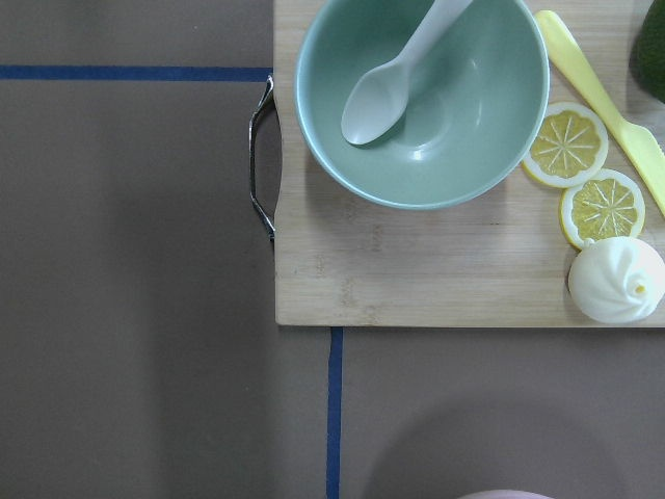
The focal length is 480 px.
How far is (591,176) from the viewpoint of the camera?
1.071 ft

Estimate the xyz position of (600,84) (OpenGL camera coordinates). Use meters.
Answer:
(0.181, 0.111, -0.325)

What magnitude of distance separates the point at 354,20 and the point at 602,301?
0.23m

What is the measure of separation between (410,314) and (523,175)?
124 millimetres

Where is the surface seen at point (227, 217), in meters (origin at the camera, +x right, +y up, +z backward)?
(-0.078, 0.022, -0.350)

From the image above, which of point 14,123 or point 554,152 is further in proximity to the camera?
point 14,123

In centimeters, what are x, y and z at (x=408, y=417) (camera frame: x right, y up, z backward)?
(5.6, -12.5, -35.6)

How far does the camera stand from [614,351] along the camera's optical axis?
1.142 feet

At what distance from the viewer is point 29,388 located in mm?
362

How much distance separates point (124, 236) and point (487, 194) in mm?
263

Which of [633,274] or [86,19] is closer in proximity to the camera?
[633,274]

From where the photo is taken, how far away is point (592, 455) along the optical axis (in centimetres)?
35.4

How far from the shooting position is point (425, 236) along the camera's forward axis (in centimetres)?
33.5

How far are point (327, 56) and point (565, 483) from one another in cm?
34.5

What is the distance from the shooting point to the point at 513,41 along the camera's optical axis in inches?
10.56

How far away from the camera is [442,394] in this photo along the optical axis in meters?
0.35

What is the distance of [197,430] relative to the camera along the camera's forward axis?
1.183ft

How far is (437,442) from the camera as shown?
356 mm

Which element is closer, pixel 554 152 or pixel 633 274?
pixel 633 274

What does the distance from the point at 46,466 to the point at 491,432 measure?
0.34 meters

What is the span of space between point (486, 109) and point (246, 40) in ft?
0.57

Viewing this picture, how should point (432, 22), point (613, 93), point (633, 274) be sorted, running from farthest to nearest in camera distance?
point (613, 93)
point (633, 274)
point (432, 22)

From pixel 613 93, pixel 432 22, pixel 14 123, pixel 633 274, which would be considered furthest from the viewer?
pixel 14 123
